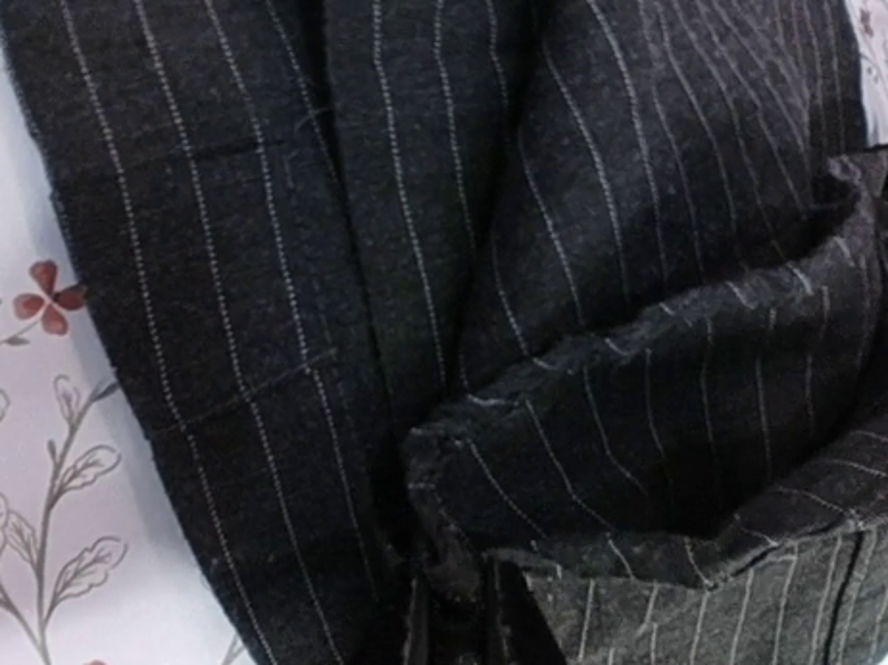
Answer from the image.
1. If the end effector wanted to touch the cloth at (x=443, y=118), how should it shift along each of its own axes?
0.3 centimetres left, 6.0 centimetres up, 4.9 centimetres forward
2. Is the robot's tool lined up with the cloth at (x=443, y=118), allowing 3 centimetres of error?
No
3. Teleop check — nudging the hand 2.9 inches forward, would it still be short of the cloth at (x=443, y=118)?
No
